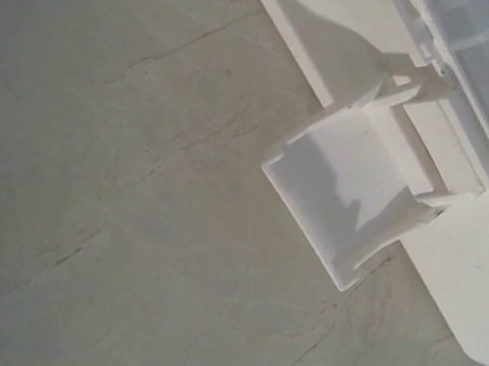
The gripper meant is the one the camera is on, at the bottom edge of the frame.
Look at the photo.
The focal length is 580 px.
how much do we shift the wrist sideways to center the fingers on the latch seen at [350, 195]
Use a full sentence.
The lateral shift required before the jaws line up with the latch seen at [350, 195] is 2.6 centimetres to the right.

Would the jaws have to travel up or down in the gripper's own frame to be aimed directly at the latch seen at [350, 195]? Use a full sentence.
To aim directly at the latch seen at [350, 195], the end effector must shift, in its own frame, down.

